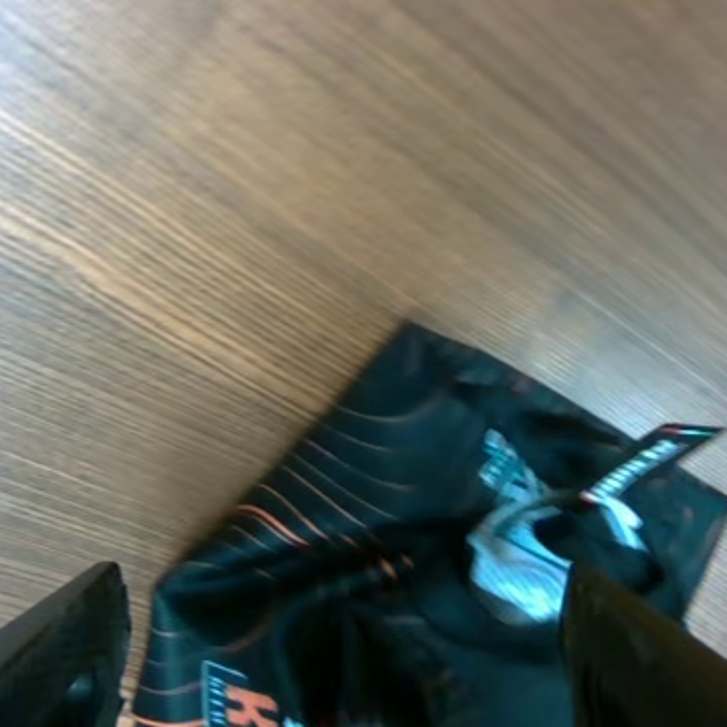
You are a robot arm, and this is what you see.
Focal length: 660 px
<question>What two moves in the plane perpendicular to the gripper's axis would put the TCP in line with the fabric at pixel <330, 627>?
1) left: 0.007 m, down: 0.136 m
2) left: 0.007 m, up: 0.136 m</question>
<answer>1) left: 0.007 m, down: 0.136 m</answer>
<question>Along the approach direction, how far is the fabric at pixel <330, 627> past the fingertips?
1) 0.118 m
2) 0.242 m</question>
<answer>1) 0.118 m</answer>
